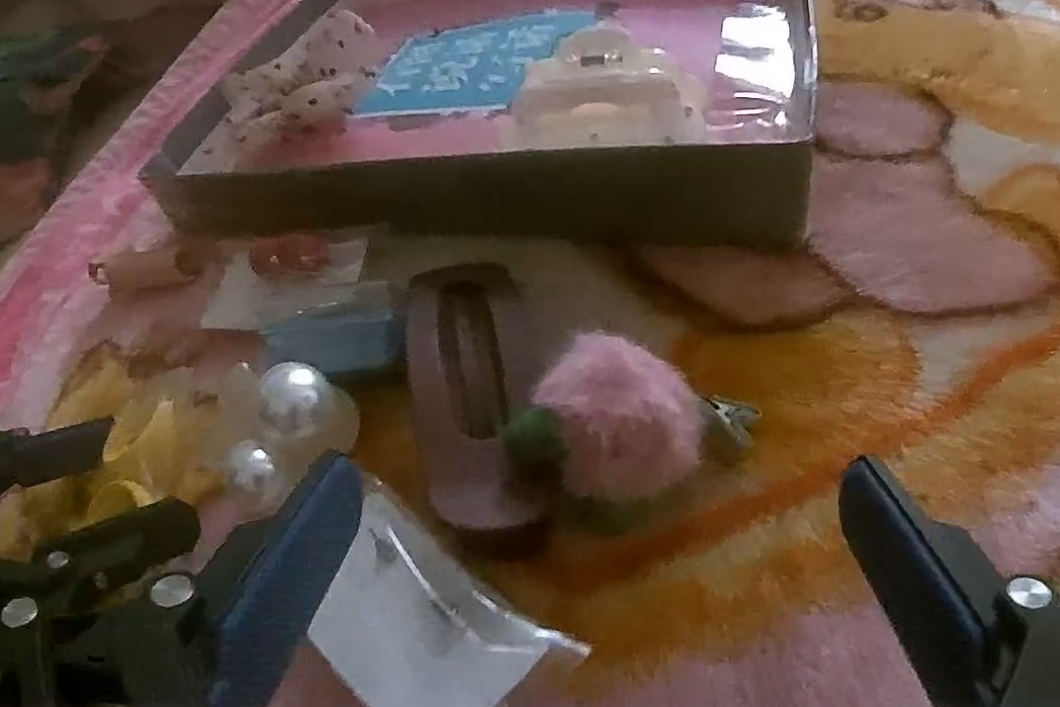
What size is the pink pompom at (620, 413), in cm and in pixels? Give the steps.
True size ≈ 3.8 cm
Endpoints: (591, 334), (650, 496)
Size in pixels = sqrt((650 - 591)^2 + (496 - 334)^2) = 172 px
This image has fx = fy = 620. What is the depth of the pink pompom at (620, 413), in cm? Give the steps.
Distance from the camera = focal length * true size / size in pixels = 620 * 3.8 / 172 = 13.7 cm
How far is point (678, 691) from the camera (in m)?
0.11
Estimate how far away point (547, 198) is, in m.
0.19
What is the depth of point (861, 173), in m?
0.20
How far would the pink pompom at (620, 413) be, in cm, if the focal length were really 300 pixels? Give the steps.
Distance from the camera = focal length * true size / size in pixels = 300 * 3.8 / 172 = 6.6 cm
